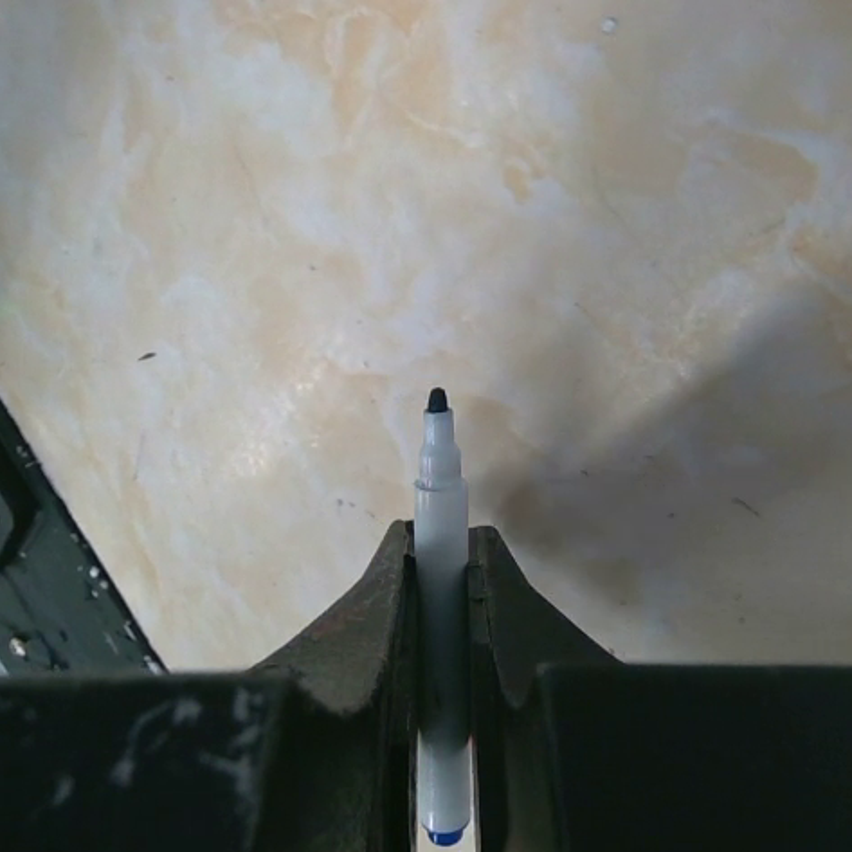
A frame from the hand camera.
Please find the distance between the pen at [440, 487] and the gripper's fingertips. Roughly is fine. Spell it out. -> Four centimetres.
